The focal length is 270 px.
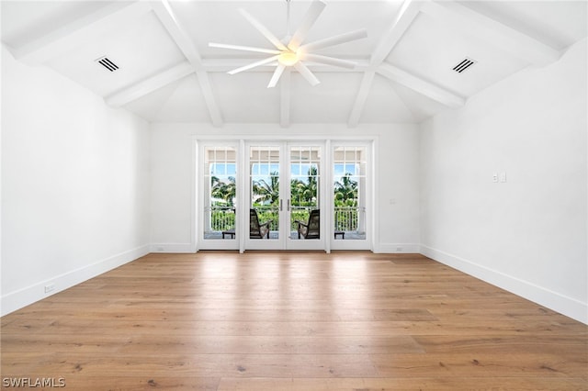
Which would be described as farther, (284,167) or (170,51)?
(284,167)

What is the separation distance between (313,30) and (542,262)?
12.9ft

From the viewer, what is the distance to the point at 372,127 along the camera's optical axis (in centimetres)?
580

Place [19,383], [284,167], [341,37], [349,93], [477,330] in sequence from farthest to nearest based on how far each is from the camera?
[284,167]
[349,93]
[341,37]
[477,330]
[19,383]

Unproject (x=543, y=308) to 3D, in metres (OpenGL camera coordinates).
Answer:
(2.61, -1.19, -2.84)

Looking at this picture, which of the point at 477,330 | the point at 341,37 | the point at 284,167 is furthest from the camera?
the point at 284,167

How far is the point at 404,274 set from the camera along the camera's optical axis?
4066mm

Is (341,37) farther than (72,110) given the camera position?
No

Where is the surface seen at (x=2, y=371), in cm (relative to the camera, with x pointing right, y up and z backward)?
(-188, -113, -175)

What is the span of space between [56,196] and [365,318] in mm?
3807

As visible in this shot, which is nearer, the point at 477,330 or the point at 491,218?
the point at 477,330

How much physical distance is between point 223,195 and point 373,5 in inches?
171

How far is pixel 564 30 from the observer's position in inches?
103

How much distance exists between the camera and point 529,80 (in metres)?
3.17

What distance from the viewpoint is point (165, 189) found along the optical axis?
5.68m

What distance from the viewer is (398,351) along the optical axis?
201 cm

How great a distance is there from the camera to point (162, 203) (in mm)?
5672

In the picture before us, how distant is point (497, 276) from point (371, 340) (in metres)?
2.52

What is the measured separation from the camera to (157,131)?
5.72m

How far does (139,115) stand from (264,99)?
2.43m

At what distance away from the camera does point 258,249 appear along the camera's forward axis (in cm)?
591

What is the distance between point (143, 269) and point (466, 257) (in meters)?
5.11

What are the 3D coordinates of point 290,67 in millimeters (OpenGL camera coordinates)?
(-53, 2106, -4457)
